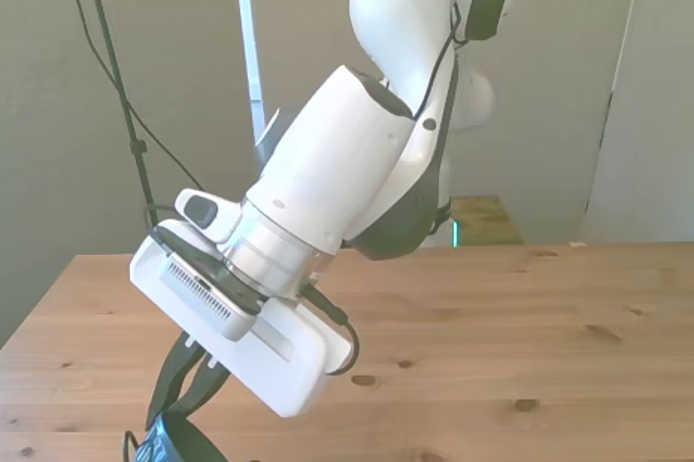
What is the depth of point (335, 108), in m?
0.412
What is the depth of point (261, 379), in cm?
45.5
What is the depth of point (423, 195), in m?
0.526
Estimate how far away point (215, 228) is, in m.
0.452
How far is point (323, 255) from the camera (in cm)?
44.5
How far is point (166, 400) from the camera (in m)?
0.506
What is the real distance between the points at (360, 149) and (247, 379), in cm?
19.7
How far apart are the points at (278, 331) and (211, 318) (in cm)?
6.1
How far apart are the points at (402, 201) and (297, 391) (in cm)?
19.4
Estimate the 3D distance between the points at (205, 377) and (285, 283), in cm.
11.2
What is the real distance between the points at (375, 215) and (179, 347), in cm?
20.5
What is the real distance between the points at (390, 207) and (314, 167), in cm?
12.1
